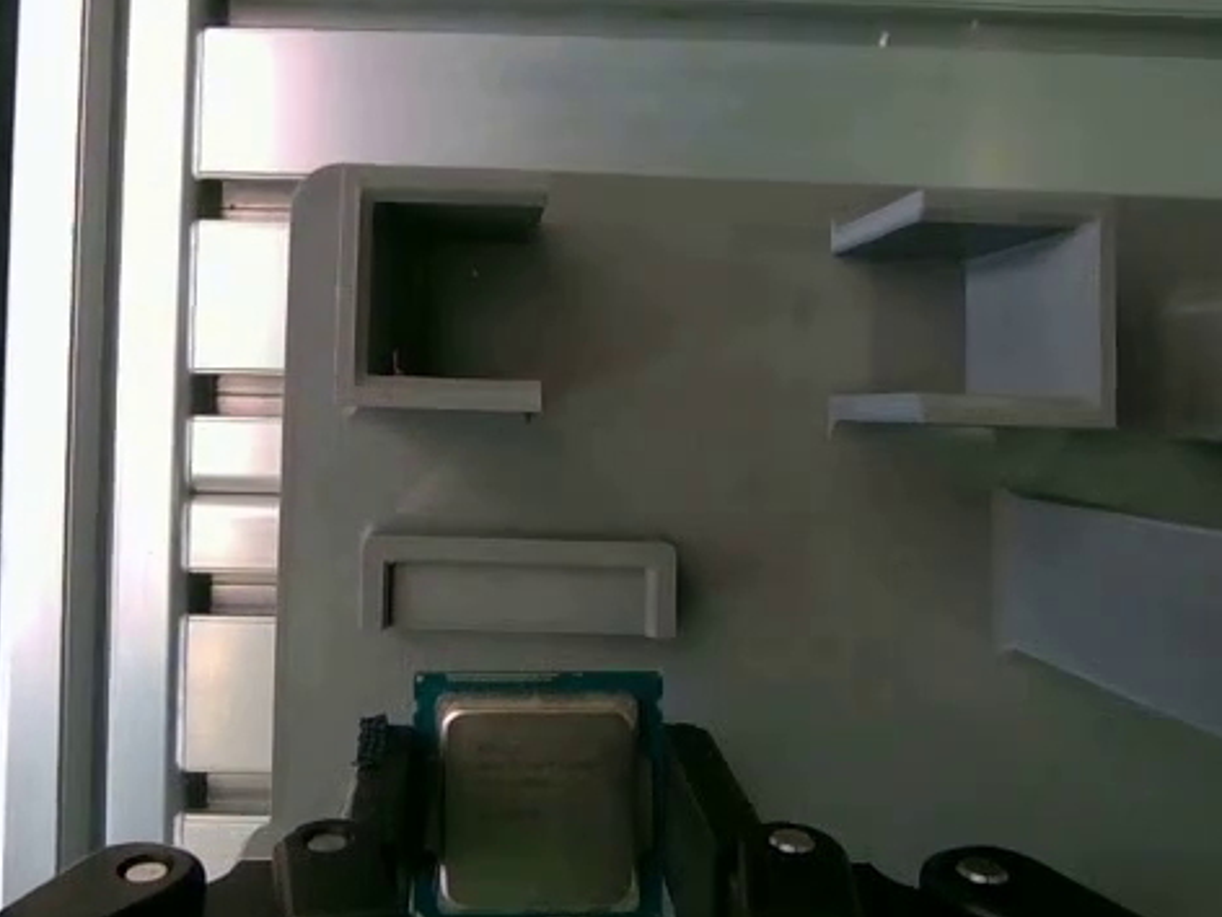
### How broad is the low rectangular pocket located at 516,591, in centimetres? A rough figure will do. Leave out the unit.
2

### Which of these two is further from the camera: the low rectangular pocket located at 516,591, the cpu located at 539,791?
low rectangular pocket

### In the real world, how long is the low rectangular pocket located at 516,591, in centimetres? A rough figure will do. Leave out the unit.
6

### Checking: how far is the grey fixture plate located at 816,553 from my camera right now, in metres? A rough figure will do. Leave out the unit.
0.20

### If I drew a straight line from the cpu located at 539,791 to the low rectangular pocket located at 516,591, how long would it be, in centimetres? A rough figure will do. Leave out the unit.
5

